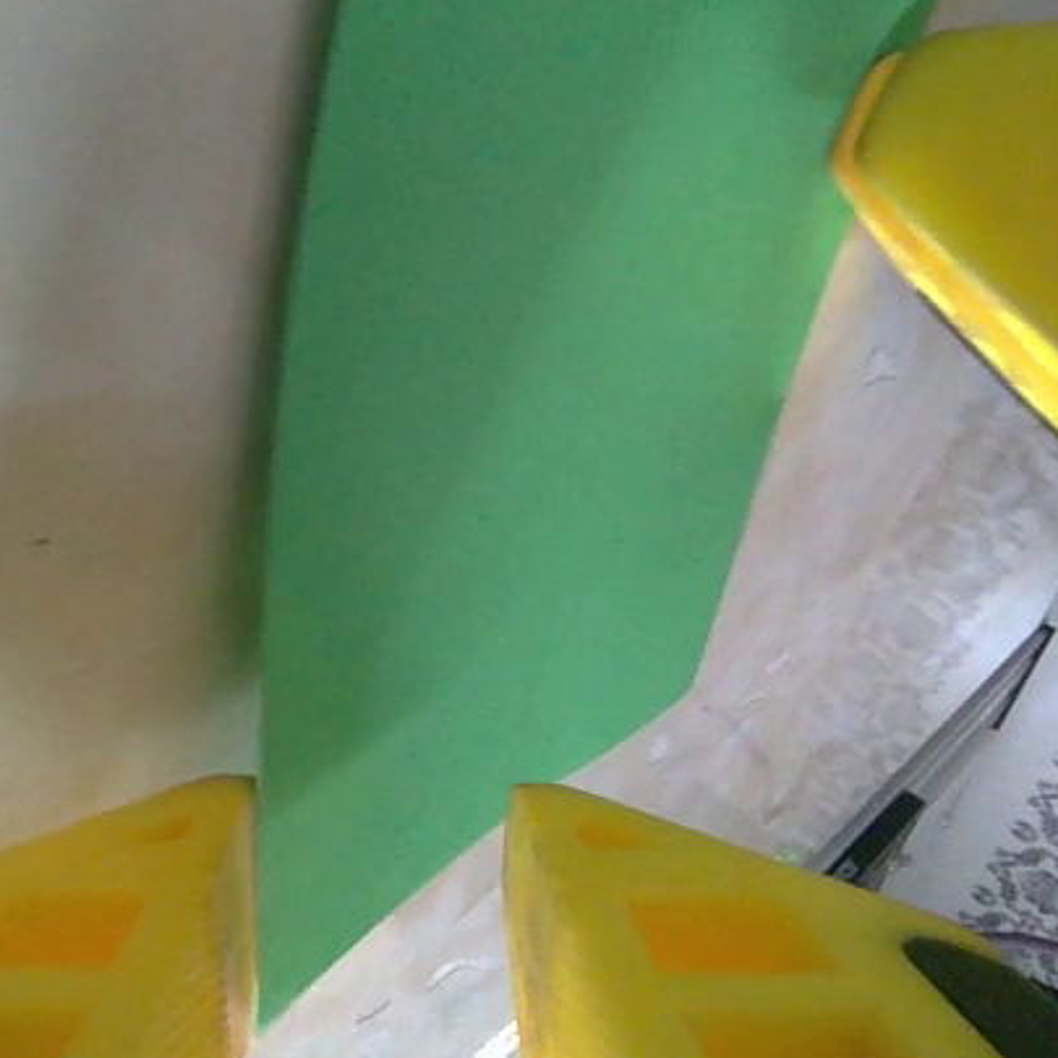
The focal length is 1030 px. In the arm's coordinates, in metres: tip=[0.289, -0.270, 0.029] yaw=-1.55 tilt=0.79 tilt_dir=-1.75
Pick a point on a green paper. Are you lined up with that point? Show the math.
Green paper: at (612, 30)
Going straight down, the gripper lands at: (296, 754)
Offset right in the picture ≈ 0.038 m
Offset up in the picture ≈ 0.062 m
Picture right, in the arm's axes = (cos(yaw), sin(yaw)) = (cos(-1.55), sin(-1.55)) = (0.021, -1.000)
Picture up, in the arm's axes = (-sin(yaw), cos(yaw)) = (1.000, 0.021)
Move = offset right × picture right + offset up × picture up = 0.038 × (0.021, -1.000) + 0.062 × (1.000, 0.021) = (0.063, -0.037) m
Target = tip + move = (0.289, -0.270) + (0.063, -0.037) = (0.352, -0.307) m
Length of the move = √(0.063² + (-0.037)²) = 0.073 m
Lined up (within 0.02 m)? 0.073 ≥ 0.02, so no
